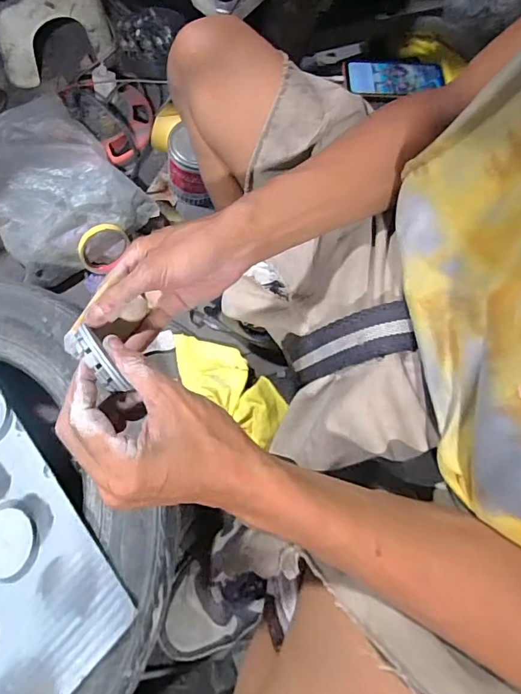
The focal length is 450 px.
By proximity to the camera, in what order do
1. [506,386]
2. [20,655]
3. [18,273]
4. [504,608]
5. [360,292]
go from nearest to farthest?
[506,386] < [504,608] < [360,292] < [20,655] < [18,273]

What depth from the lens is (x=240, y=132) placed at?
425 mm

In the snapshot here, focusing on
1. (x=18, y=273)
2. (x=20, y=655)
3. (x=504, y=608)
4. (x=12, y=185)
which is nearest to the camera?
(x=504, y=608)

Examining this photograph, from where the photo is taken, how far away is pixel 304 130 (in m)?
0.418

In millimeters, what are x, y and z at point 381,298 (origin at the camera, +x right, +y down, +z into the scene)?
(97, -53, 397)

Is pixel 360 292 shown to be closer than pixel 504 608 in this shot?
No

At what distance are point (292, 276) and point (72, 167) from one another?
433mm

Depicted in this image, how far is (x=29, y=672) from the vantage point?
505 millimetres

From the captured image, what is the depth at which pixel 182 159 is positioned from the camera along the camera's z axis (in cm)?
67.4

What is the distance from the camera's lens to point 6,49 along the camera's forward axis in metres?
0.669

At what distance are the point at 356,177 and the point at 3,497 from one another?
505 millimetres

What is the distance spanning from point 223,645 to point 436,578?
0.426m

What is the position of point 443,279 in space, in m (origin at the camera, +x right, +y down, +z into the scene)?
(0.136, -0.063, 0.369)

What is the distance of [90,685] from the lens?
0.510 m

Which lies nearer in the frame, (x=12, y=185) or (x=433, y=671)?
(x=433, y=671)

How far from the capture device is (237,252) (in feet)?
1.170

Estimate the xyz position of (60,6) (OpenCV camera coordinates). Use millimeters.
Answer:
(-365, -625, 633)

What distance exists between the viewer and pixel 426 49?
2.283 feet

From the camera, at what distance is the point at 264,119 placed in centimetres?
41.9

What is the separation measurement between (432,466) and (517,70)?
27.3cm

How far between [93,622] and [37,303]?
33.5 centimetres

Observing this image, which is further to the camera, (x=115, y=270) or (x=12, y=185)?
(x=12, y=185)

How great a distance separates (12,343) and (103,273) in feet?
0.736
